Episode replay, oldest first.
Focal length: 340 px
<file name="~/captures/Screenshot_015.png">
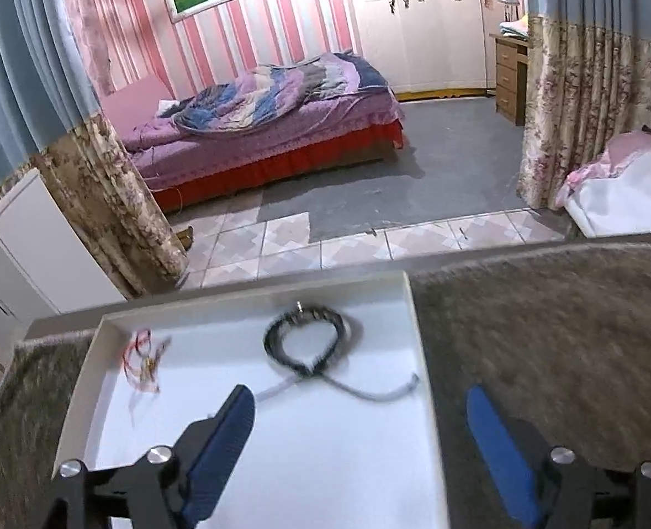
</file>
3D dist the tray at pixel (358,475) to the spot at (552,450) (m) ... 0.17
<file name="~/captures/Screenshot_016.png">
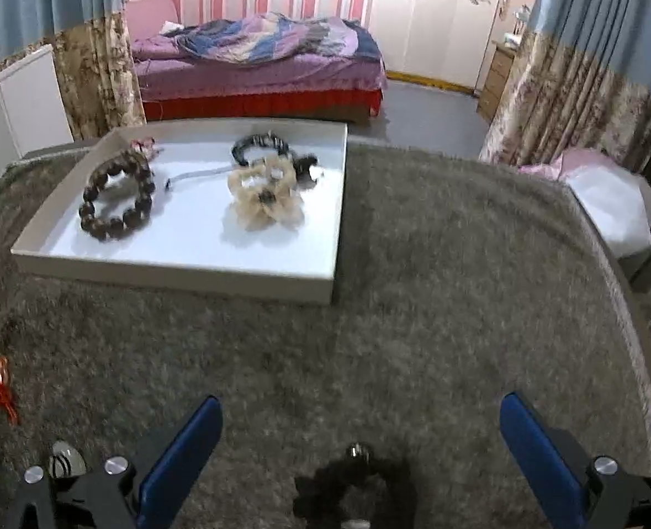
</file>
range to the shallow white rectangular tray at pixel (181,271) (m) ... 0.24
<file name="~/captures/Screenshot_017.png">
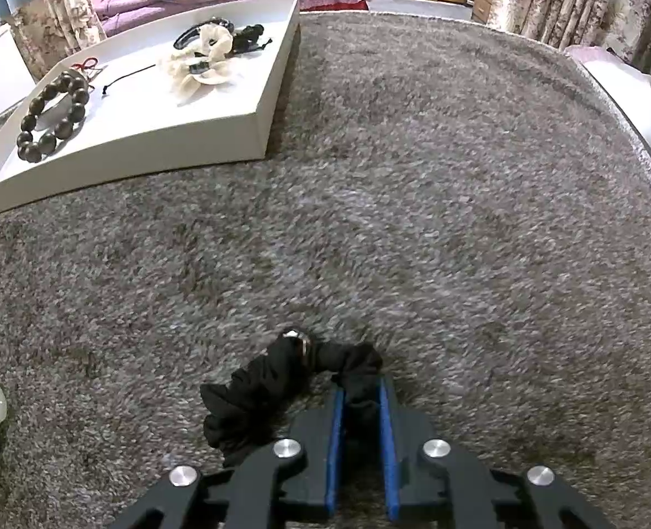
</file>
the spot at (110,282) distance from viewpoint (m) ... 0.16
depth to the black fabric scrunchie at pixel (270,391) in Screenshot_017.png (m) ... 0.11
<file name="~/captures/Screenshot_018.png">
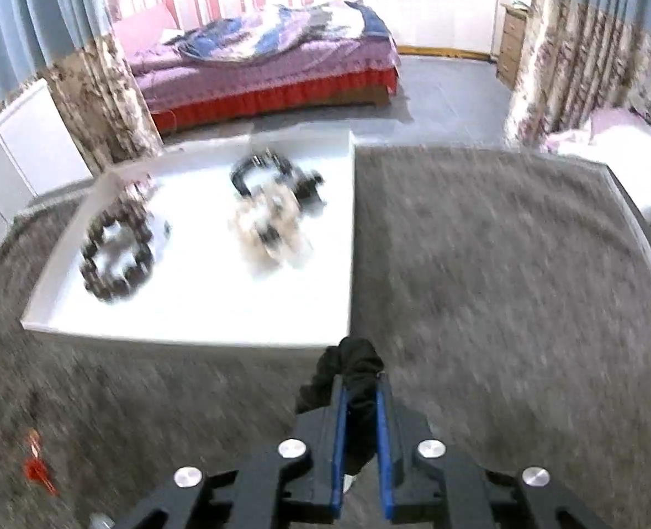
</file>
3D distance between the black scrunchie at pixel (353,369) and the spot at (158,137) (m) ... 1.77
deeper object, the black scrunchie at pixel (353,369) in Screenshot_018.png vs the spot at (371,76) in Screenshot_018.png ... spot at (371,76) in Screenshot_018.png
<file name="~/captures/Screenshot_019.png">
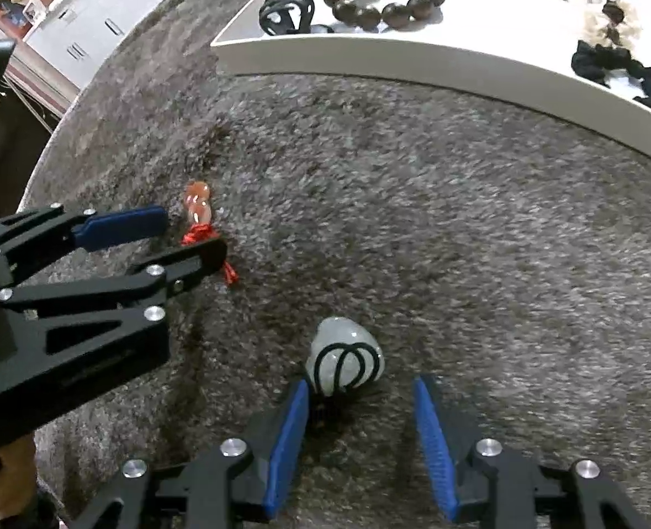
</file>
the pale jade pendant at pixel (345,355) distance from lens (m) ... 0.13
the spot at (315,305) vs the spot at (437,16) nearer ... spot at (315,305)
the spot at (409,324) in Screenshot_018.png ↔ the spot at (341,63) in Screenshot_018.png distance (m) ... 2.00
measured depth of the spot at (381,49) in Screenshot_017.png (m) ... 0.26
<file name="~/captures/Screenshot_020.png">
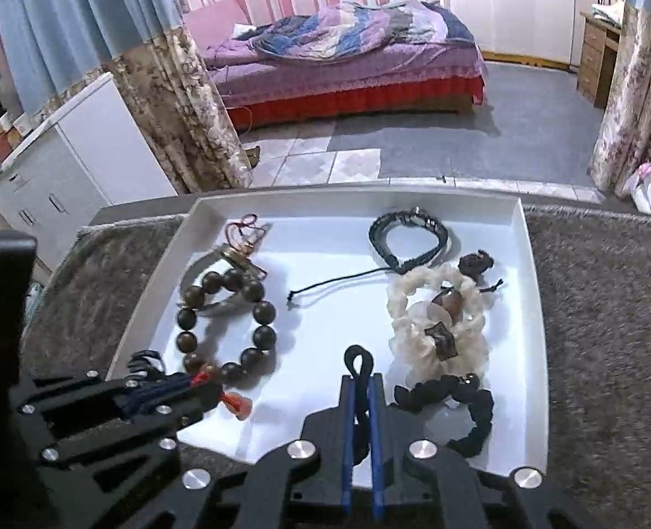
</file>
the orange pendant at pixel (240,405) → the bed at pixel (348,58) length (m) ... 1.99
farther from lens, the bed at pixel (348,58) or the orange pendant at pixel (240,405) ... bed
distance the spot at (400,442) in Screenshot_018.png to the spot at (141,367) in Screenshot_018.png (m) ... 0.24
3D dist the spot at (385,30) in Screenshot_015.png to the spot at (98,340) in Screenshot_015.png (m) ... 3.38
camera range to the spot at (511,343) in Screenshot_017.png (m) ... 0.13
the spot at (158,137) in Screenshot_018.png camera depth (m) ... 1.50
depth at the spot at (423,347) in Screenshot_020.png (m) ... 0.21
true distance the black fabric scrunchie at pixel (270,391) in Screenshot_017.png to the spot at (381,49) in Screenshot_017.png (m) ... 0.29
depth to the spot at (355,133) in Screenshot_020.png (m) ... 1.94
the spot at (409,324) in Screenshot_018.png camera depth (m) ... 0.24
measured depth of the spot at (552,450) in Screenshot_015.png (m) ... 0.06
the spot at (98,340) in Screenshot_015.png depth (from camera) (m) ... 0.31
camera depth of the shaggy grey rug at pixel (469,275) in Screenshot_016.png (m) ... 0.29
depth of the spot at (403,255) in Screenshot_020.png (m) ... 0.29
